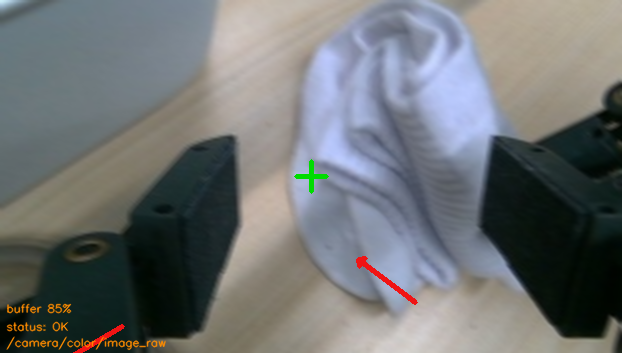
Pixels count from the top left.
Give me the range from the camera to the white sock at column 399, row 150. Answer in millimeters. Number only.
131
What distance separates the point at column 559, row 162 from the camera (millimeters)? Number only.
81
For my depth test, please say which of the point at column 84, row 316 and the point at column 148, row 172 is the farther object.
point at column 148, row 172
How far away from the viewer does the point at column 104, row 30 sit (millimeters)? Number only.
94
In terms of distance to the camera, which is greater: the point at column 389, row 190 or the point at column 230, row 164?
point at column 389, row 190
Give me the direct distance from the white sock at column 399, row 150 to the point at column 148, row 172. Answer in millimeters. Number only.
82
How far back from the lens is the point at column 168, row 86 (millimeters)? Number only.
144
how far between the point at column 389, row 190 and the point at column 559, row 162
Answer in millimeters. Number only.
59
